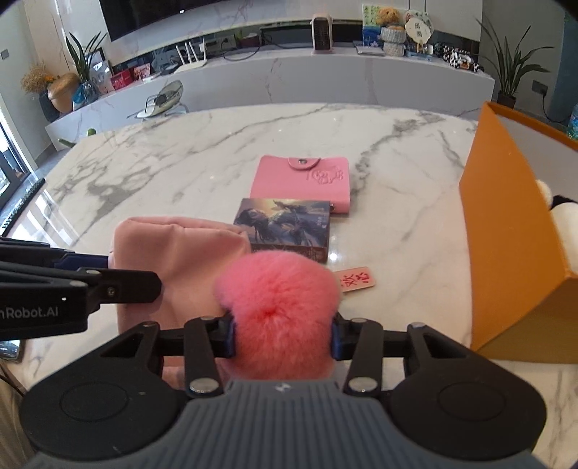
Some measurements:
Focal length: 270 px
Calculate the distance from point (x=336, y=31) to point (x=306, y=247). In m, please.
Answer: Just about 1.648 metres.
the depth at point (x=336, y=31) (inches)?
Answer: Looks like 48.4 inches.
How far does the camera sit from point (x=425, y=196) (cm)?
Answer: I'd estimate 27.5 centimetres.
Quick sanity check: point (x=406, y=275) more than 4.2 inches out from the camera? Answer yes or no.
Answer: yes
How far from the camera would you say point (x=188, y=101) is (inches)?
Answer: Roughly 55.7 inches.
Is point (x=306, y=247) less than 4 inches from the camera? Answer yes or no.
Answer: no
